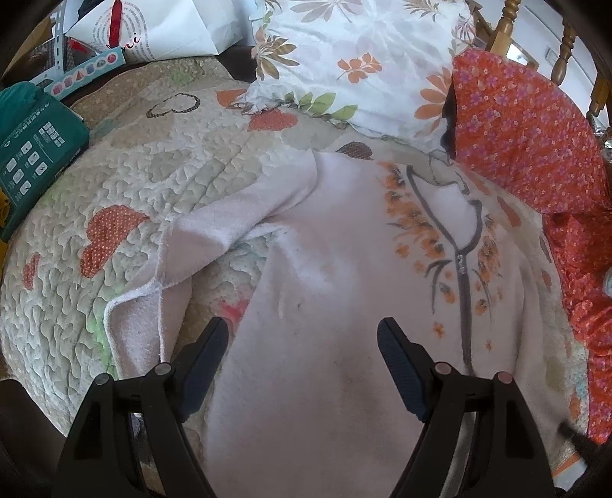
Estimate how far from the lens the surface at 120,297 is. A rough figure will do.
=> ~12 centimeters
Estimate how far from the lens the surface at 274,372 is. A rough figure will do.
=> ~16 centimeters
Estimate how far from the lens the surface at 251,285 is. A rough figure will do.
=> ~20 centimeters
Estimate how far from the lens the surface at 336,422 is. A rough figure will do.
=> ~15 centimeters
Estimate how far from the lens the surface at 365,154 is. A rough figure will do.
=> ~35 centimeters
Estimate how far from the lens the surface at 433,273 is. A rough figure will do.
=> ~24 centimeters
